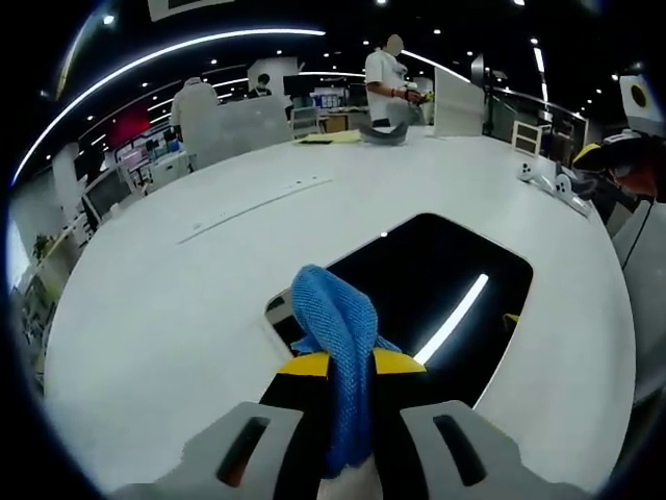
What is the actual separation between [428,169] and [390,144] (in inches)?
11.30

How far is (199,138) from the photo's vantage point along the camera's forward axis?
664mm

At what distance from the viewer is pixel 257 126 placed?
81.1 cm

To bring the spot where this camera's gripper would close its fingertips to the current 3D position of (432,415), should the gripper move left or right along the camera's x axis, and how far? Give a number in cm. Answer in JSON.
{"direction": "right", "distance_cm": 3.0}

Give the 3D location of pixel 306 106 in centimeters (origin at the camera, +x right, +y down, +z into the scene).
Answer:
(-67.9, -261.6, 321.4)

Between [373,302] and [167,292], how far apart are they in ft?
0.727

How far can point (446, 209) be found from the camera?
0.923 ft

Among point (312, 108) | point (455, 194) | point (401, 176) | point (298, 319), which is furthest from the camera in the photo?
point (312, 108)

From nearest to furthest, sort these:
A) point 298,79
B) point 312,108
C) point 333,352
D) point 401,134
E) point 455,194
point 333,352 < point 455,194 < point 401,134 < point 312,108 < point 298,79

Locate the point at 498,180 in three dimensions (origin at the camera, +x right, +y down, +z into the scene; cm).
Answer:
(35.8, -17.2, 39.9)

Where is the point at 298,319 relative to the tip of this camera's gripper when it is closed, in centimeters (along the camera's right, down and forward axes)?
(-2.6, -1.1, 0.5)

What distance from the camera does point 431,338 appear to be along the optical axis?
13.4cm

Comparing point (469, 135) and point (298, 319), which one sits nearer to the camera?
point (298, 319)

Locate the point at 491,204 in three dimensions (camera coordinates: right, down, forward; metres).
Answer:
(0.241, -0.083, 0.297)

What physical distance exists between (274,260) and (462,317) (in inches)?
7.08

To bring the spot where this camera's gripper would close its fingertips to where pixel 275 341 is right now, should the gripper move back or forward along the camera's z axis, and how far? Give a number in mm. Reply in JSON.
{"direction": "forward", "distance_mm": 19}

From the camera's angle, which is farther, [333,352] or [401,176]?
[401,176]

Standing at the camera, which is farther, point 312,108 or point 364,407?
point 312,108

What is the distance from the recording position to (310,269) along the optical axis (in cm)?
14.4

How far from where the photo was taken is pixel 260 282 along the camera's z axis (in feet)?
0.629

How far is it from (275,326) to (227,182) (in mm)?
453

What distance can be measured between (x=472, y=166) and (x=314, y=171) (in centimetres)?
41.0

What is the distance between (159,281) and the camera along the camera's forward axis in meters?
0.197

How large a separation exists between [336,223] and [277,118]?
35.28 inches

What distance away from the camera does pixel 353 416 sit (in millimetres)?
77

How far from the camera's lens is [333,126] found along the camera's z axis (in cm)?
410.9

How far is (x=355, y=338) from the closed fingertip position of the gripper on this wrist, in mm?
18
